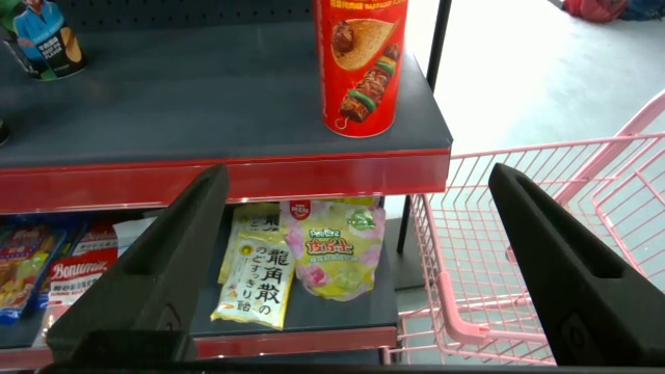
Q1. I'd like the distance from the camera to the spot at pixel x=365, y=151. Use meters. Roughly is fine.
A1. About 0.29 meters.

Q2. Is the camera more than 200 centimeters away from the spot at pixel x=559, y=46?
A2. yes

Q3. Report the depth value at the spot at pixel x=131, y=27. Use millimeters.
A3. The spot at pixel x=131, y=27 sits about 468 millimeters away.

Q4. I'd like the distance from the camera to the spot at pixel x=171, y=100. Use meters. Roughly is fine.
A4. The depth is 0.35 meters.

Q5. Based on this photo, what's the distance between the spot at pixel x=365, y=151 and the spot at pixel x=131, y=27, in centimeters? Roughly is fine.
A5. They're about 41 centimeters apart.

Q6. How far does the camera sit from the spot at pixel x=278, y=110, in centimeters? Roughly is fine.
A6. It's roughly 33 centimeters from the lens.

